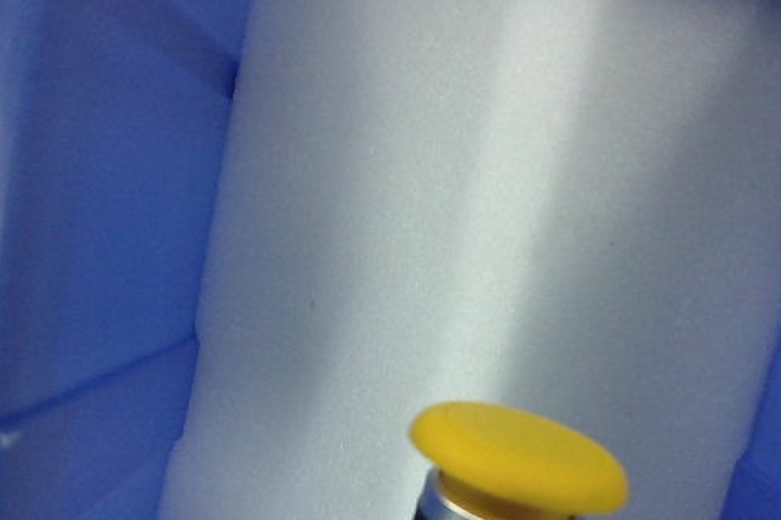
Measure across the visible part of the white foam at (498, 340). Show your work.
Real size: about 17.2 cm
Endpoints: (204, 288), (759, 387)
Size in the image = sqrt((759 - 204)^2 + (387 - 288)^2) = 564 px
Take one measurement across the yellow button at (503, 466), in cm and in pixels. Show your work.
Real size: about 4.1 cm
Endpoints: (410, 435), (621, 505)
Size in the image = sqrt((621 - 410)^2 + (505 - 435)^2) = 222 px
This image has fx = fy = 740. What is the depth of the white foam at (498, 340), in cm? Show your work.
Distance = focal length * real size / size in the image = 740 * 17.2 / 564 = 22.6 cm
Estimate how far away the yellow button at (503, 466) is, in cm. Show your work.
Distance = focal length * real size / size in the image = 740 * 4.1 / 222 = 13.7 cm
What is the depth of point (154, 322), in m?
0.194
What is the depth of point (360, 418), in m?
0.233
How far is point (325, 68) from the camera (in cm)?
21.9
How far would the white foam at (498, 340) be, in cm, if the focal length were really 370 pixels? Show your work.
Distance = focal length * real size / size in the image = 370 * 17.2 / 564 = 11.3 cm
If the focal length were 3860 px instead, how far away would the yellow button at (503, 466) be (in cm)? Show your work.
Distance = focal length * real size / size in the image = 3860 * 4.1 / 222 = 71.3 cm
